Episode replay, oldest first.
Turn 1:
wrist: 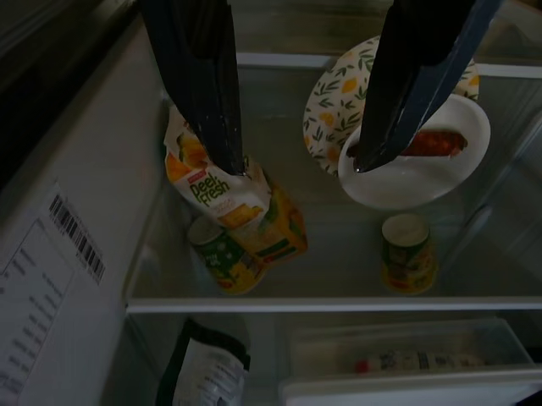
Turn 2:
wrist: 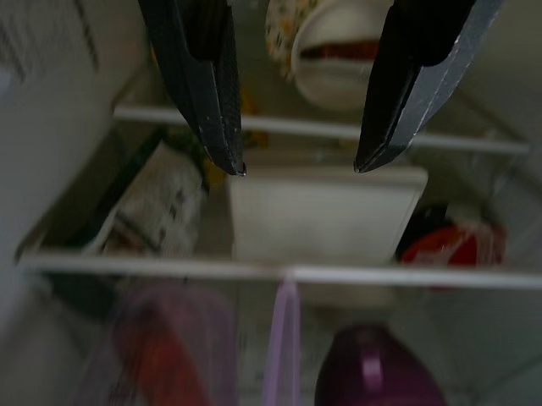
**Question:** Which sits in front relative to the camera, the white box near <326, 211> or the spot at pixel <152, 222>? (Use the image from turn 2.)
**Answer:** The spot at pixel <152, 222>.

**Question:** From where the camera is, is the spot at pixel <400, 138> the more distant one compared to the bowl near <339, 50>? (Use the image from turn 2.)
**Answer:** No.

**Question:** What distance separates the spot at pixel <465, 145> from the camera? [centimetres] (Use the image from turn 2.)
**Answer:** ~26.8 cm.

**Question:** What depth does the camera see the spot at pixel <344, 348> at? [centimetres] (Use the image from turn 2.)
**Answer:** ~19.4 cm.

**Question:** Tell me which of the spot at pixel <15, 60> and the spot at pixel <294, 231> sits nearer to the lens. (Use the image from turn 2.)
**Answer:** The spot at pixel <15, 60>.

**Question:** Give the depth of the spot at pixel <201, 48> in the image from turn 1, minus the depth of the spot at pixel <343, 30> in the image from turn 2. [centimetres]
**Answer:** -26.3 cm.

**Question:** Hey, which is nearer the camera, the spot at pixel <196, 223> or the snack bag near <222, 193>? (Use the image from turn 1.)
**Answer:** The snack bag near <222, 193>.

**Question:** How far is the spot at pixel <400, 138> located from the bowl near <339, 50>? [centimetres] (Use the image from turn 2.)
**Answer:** ~29.6 cm.

